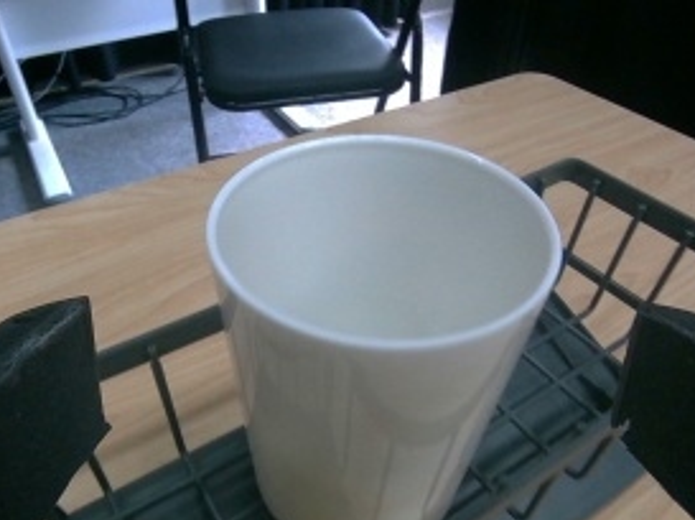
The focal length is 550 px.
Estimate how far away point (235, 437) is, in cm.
20.6
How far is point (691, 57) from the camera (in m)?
1.104
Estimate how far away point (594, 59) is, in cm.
128.6
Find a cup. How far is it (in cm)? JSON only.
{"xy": [385, 240], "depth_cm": 15.7}
